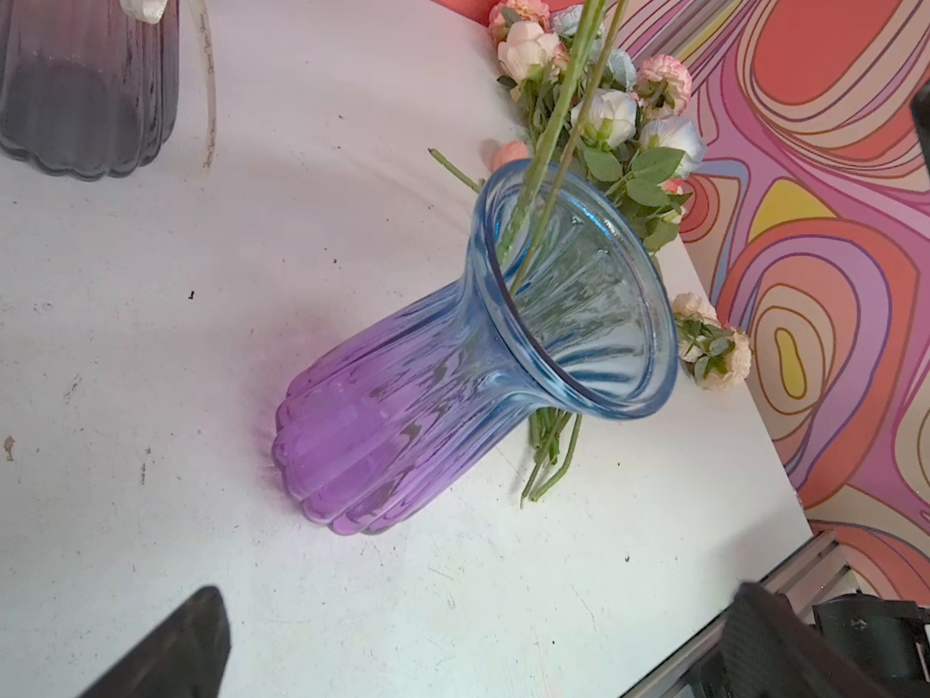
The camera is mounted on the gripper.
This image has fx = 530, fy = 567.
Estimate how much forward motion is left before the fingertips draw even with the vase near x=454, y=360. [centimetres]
Roughly 12.1 centimetres.
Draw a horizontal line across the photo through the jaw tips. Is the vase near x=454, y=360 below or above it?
Above.
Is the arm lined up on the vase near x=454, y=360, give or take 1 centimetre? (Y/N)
N.
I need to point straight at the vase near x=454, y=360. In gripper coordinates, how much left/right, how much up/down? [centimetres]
0.7 centimetres to the left and 2.1 centimetres down.
